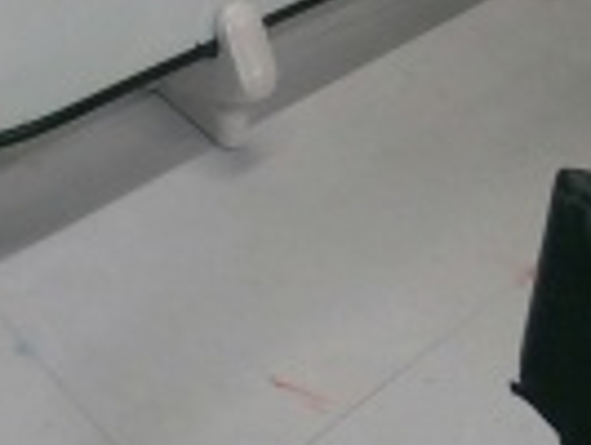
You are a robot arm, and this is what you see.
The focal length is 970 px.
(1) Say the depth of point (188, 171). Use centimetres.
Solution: 24.0 cm
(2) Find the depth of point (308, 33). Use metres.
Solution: 0.298 m
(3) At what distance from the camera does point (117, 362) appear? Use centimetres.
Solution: 19.3 cm
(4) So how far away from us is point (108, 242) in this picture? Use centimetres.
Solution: 21.5 cm
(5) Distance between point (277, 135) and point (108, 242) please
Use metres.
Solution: 0.064 m
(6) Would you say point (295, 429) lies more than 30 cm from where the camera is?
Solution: No
